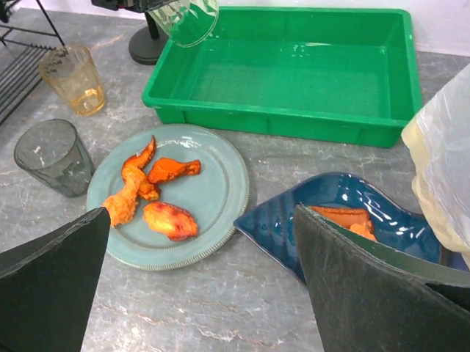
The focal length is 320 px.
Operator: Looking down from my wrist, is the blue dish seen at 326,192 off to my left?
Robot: no
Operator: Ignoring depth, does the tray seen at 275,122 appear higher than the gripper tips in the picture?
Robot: yes
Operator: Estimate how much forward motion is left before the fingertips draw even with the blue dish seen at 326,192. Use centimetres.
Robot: 14.7 centimetres
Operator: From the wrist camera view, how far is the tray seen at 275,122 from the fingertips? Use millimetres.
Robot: 320 millimetres
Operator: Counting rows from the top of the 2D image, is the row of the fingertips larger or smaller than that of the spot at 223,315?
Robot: smaller
